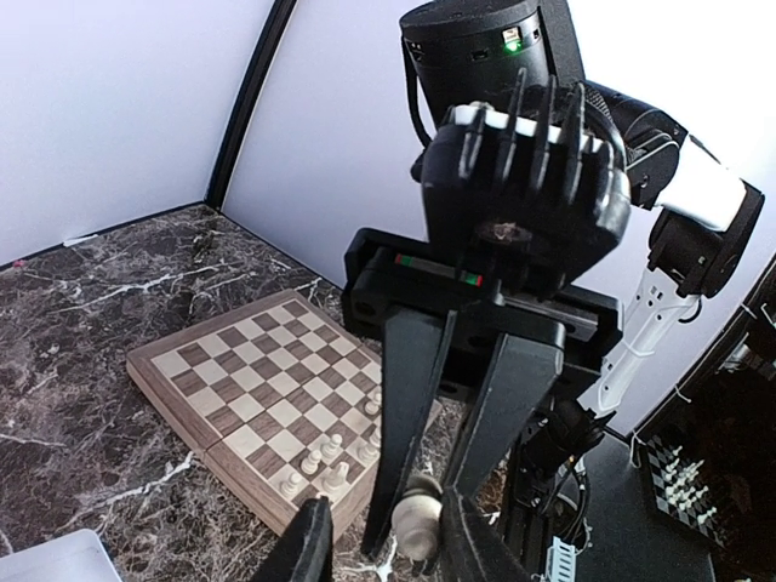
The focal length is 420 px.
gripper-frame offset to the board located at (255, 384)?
5.5 inches left, 7.3 inches down and 11.7 inches forward
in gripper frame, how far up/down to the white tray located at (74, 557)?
7.6 inches down
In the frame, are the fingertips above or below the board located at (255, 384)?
below
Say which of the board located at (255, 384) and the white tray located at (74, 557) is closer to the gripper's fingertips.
white tray
